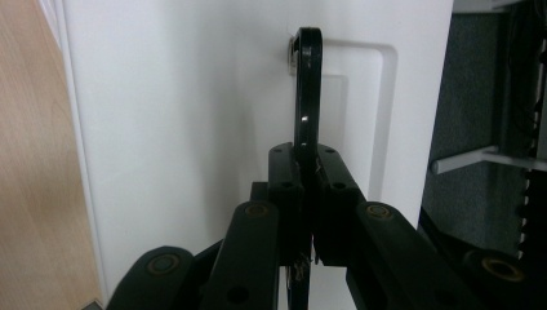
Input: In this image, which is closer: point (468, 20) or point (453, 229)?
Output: Point (468, 20) is in front.
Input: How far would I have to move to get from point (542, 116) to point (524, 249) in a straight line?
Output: ~0.81 metres
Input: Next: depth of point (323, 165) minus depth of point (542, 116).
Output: Approximately -1.31 metres.
